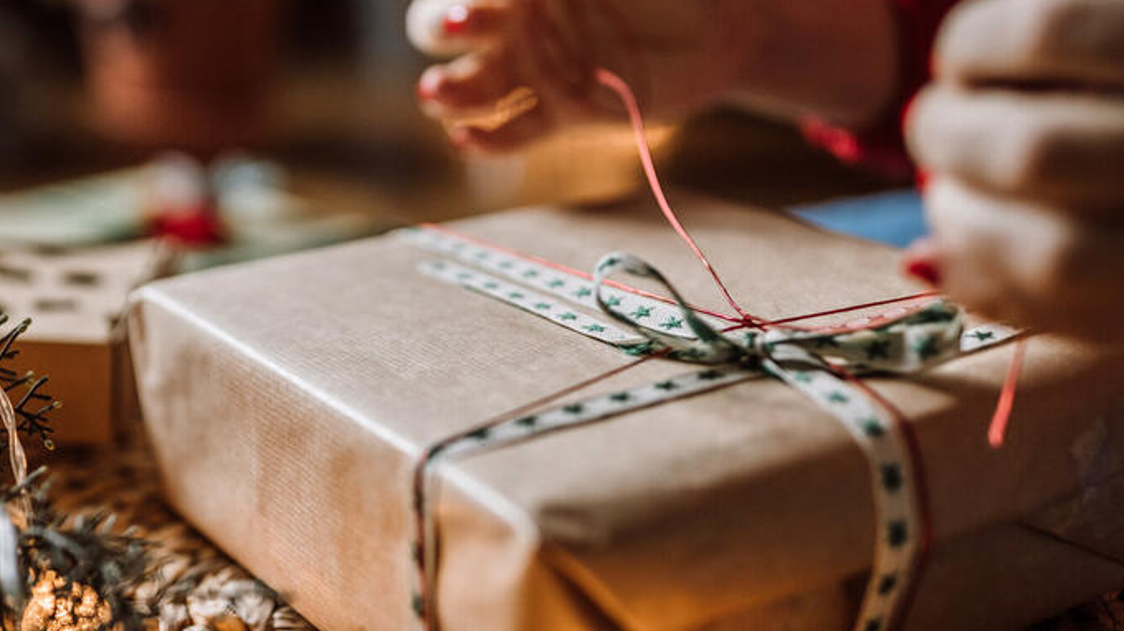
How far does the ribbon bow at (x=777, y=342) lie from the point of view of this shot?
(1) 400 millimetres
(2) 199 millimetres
(1)
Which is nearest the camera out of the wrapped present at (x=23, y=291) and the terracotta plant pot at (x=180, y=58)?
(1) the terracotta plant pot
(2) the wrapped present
(2)
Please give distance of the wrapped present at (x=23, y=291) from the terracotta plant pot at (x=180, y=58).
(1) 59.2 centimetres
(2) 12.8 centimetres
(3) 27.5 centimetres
(1)
